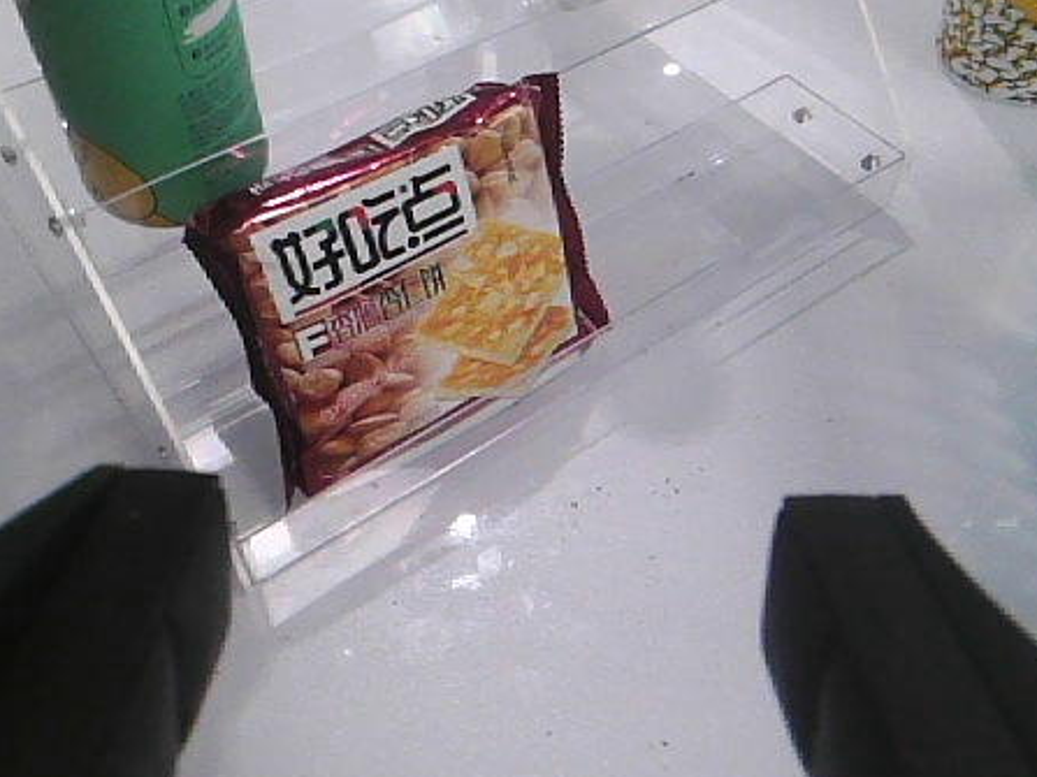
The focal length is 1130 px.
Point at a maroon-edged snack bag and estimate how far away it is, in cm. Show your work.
Position in the image: (404, 279)
Edge pixels: (248, 354), (570, 206)
Span in the image = √((570 - 248)² + (354 - 206)²) = 354 px
Physical span ≈ 13.4 cm
Depth = focal length · physical span / span in the image = 1130 · 13.4 / 354 = 42.8 cm
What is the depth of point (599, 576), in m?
0.420
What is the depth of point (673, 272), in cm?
52.4
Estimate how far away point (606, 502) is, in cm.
44.1
